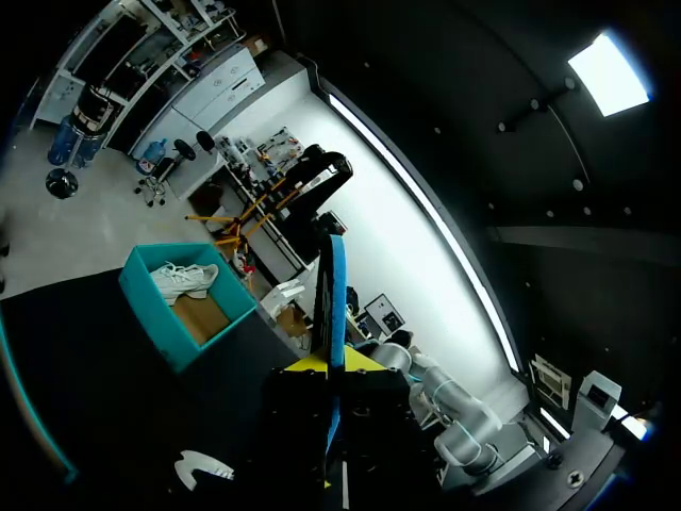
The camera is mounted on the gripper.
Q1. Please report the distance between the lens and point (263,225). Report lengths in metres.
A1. Depth: 3.17 m.

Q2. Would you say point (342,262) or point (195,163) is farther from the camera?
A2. Point (195,163) is deeper.

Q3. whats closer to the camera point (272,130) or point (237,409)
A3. Should be point (237,409).

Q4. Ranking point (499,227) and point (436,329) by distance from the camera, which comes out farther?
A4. Probably point (436,329).

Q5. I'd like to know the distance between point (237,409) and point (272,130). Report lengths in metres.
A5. Estimated: 3.65 m.

